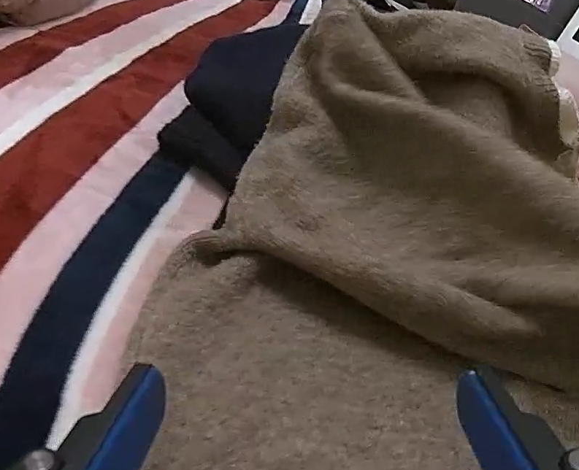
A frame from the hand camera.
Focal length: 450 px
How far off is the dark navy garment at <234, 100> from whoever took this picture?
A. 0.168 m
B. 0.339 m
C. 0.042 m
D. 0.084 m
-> B. 0.339 m
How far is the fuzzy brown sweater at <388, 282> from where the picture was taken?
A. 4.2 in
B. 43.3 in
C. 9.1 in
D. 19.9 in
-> C. 9.1 in
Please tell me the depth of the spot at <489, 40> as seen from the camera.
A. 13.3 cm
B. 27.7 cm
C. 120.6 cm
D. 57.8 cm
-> B. 27.7 cm
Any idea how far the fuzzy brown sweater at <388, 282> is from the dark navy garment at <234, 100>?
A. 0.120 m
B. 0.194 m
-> B. 0.194 m
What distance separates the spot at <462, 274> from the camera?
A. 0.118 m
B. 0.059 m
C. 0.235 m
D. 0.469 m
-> C. 0.235 m
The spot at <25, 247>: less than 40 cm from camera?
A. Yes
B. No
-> A. Yes
